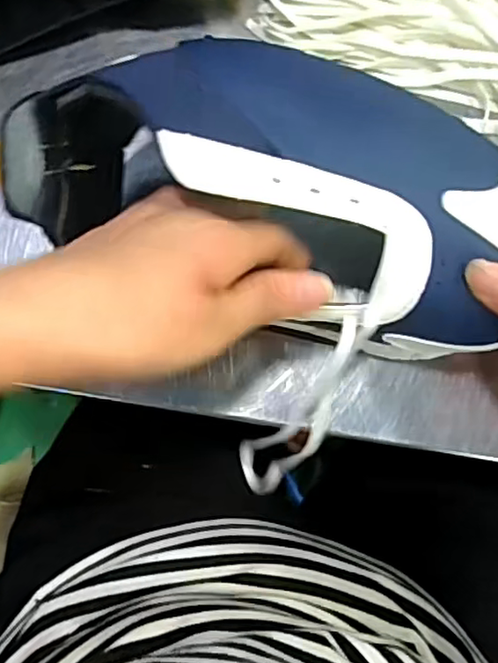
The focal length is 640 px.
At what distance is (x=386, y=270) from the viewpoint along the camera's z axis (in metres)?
0.27

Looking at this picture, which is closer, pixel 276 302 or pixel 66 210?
pixel 276 302

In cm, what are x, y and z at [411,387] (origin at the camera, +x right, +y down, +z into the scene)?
(8.9, 3.0, 34.7)

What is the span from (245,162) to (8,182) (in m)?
0.09

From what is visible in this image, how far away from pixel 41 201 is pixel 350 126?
0.450ft

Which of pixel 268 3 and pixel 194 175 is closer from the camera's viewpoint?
pixel 194 175

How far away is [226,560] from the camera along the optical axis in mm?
379

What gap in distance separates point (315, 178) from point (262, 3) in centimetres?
16.9

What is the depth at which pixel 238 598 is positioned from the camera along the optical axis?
0.33 m

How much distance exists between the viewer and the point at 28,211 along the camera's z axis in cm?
27.1

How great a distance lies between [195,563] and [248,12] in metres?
0.33

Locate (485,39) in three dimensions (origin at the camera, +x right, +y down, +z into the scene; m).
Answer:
(0.130, -0.161, 0.342)

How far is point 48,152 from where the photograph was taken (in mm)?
277

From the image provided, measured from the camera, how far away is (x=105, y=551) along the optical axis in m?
0.42

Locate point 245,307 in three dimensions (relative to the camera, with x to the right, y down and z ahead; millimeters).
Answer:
(-1, -9, 242)

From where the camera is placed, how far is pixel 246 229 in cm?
25.5

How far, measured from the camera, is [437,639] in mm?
373

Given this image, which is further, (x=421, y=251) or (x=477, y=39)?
(x=477, y=39)

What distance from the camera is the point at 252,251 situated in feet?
0.84

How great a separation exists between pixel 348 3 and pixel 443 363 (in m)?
0.21

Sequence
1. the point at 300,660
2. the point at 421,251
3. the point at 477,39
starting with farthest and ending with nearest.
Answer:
1. the point at 477,39
2. the point at 421,251
3. the point at 300,660

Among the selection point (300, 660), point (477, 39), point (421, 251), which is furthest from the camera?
point (477, 39)

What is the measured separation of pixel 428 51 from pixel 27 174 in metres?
0.23
